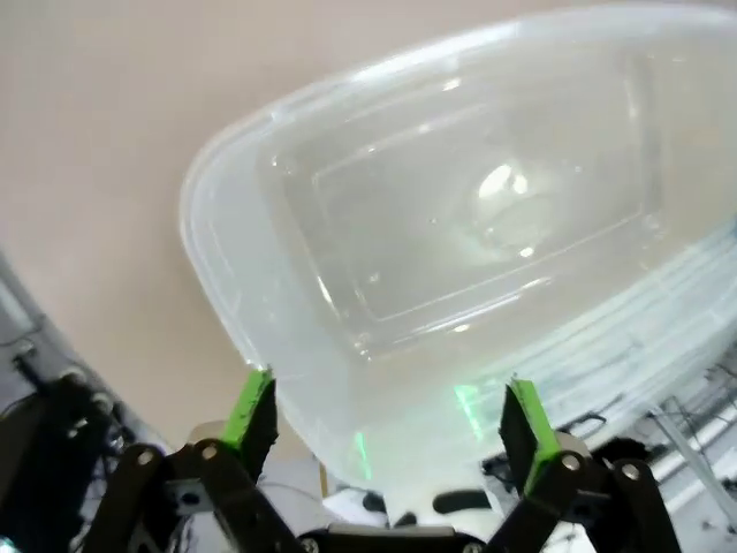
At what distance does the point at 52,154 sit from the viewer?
20.6 cm

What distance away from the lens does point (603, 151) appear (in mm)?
260

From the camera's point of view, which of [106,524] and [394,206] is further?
[394,206]

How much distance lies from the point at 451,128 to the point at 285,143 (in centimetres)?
10.1

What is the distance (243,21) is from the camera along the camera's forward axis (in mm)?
196

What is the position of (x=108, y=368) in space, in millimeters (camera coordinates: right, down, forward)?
(-205, 68, 282)

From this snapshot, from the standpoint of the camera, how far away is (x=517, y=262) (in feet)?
0.95

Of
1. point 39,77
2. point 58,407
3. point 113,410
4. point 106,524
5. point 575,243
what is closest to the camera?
point 106,524

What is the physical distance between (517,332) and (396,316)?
0.10 meters

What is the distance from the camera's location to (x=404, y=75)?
0.22 metres

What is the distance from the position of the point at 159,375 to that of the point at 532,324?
298mm

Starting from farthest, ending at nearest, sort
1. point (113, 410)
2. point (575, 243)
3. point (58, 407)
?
1. point (113, 410)
2. point (58, 407)
3. point (575, 243)

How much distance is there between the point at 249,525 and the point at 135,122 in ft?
0.76

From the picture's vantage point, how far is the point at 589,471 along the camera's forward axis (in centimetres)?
8.8

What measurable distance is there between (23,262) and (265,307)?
0.629 feet

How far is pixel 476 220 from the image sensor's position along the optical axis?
10.70 inches

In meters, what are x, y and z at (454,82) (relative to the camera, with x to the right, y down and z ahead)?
(0.052, -0.121, 0.229)

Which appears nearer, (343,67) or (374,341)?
(343,67)

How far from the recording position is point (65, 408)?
3.559 feet

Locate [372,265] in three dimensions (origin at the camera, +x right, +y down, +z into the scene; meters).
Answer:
(0.003, -0.011, 0.276)

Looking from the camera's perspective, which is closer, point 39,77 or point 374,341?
point 39,77

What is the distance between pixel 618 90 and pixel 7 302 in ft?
5.39

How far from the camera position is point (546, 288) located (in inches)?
12.03
